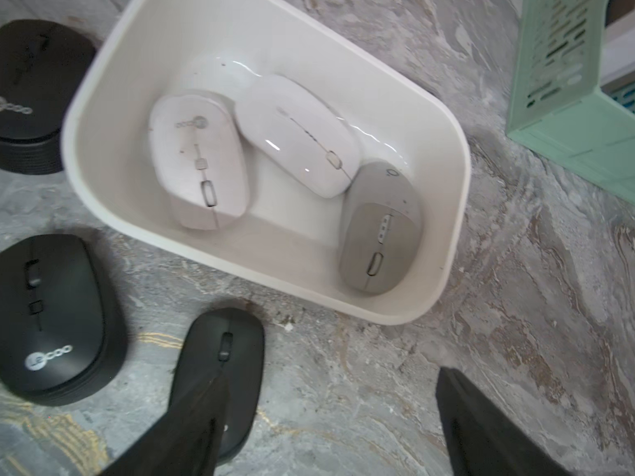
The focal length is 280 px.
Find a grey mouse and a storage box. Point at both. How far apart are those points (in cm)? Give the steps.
Grey mouse: pixel (377, 234), depth ≈ 22.4 cm
Storage box: pixel (449, 221), depth ≈ 22.1 cm
Gap in the image plane ≈ 5.8 cm
Depth gap = 22.4 - 22.1 = 0.3 cm
Total distance = sqrt(gap in the image plane^2 + depth gap^2) = sqrt(5.8^2 + 0.3^2) = 5.8 cm
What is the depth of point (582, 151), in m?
0.319
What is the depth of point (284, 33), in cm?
21.5
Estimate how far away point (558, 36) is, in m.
0.307
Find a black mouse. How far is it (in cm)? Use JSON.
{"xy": [222, 345], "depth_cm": 19.1}
